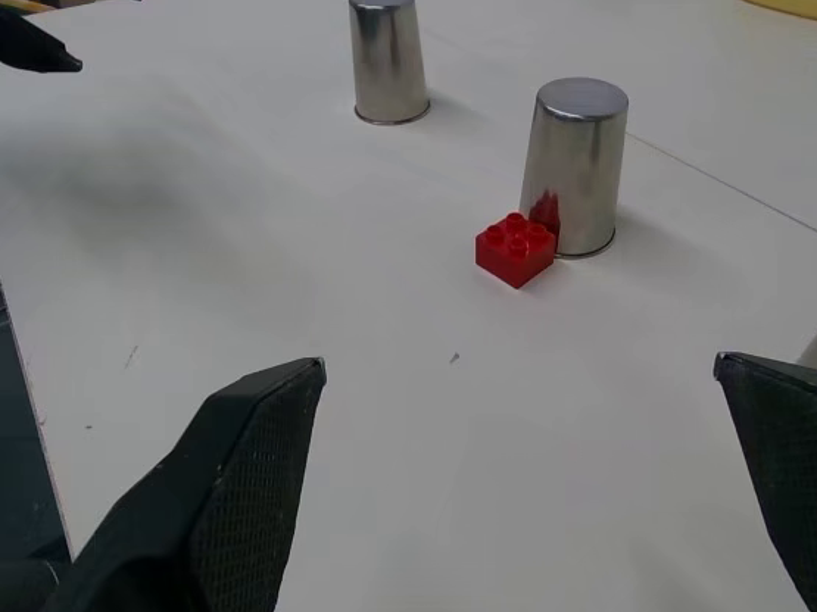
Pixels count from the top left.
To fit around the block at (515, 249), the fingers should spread 35 mm.
